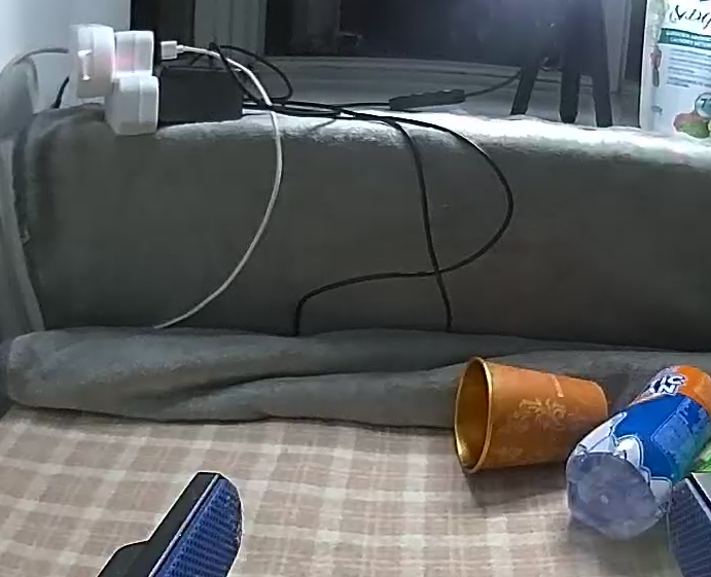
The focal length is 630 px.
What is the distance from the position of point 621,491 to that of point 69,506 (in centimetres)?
32.3

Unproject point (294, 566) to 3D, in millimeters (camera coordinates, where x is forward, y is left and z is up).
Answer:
(313, 36, -146)

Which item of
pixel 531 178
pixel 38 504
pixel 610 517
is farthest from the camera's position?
pixel 531 178

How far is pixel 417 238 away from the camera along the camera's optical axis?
0.426 metres

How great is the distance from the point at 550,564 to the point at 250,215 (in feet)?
0.967

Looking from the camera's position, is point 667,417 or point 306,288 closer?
point 667,417

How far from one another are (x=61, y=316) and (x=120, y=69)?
0.201 metres

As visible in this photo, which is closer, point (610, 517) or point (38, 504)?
point (610, 517)

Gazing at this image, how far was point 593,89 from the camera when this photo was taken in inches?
18.51

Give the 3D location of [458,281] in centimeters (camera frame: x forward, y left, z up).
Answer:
(43.5, -7.1, 0.5)

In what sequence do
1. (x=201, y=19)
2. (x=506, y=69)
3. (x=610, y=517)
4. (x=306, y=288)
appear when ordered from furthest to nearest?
(x=506, y=69), (x=201, y=19), (x=306, y=288), (x=610, y=517)

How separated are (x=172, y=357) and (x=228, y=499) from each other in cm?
33.4

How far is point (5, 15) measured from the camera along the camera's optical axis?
1.470ft

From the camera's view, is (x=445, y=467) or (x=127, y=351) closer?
(x=445, y=467)

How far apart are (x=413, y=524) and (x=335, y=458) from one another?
7.5 centimetres

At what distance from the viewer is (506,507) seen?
0.353 meters

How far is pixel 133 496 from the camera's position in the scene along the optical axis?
359 millimetres

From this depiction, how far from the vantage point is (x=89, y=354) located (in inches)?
17.01

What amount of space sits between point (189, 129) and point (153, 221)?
7.1 cm

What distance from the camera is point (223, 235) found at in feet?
1.453

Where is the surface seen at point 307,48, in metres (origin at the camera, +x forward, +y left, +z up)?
(1.156, 0.103, 0.457)

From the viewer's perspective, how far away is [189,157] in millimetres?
425

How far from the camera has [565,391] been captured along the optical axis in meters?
0.371
